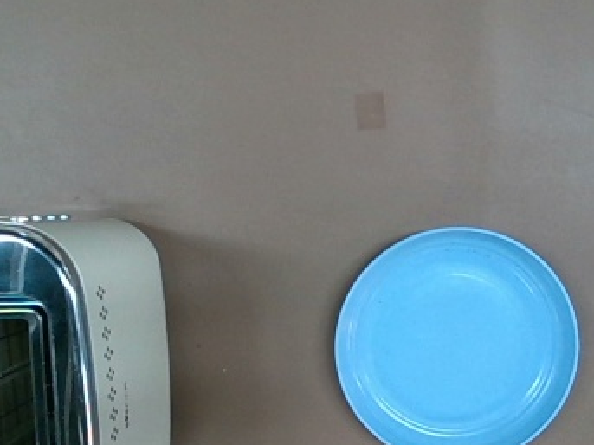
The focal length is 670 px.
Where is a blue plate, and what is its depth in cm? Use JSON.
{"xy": [458, 328], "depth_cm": 56.3}
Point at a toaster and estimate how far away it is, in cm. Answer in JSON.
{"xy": [42, 305], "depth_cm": 38.9}
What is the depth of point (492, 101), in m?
0.549
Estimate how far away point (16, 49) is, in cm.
55.3
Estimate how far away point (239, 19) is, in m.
0.546
